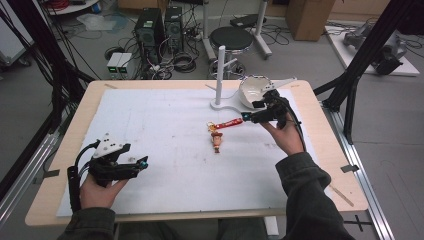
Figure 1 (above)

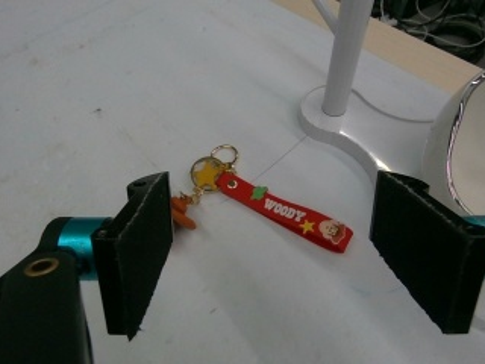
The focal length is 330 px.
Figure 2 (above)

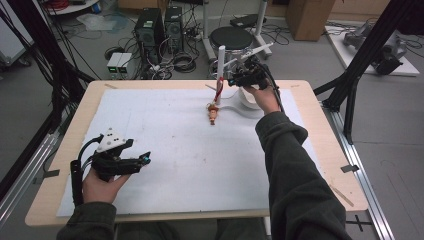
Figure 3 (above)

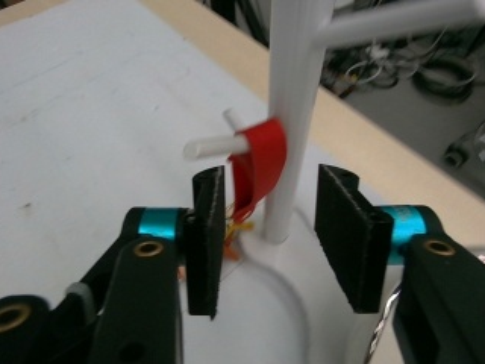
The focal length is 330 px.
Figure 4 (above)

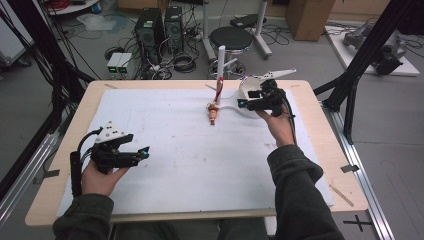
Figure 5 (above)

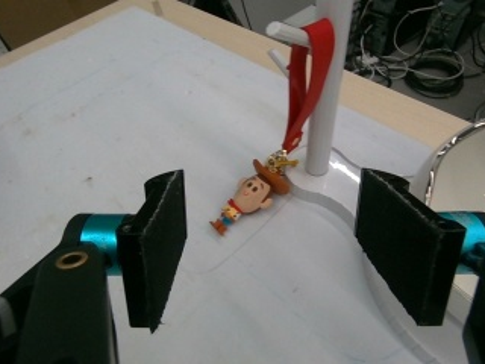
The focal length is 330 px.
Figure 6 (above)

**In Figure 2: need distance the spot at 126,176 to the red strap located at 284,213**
Going straight from the spot at 126,176 to the red strap located at 284,213 covers 13.3 centimetres.

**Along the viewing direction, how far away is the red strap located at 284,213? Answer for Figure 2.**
The depth of the red strap located at 284,213 is 23.8 centimetres.

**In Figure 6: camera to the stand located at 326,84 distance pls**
The stand located at 326,84 lies at roughly 21.3 centimetres from the camera.

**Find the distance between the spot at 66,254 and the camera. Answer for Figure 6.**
The camera depth at the spot at 66,254 is 6.5 centimetres.

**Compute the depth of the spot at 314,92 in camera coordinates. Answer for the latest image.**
The distance from the camera to the spot at 314,92 comes out to 20.4 centimetres.

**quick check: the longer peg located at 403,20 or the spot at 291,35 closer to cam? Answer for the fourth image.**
Depth-wise, of the longer peg located at 403,20 and the spot at 291,35, the nearer is the longer peg located at 403,20.

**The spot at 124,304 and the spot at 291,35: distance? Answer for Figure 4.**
Going straight from the spot at 124,304 to the spot at 291,35 covers 9.2 centimetres.

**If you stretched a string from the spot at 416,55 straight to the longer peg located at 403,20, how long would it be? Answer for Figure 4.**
The estimated distance from the longer peg located at 403,20 to the spot at 416,55 is 158.4 centimetres.

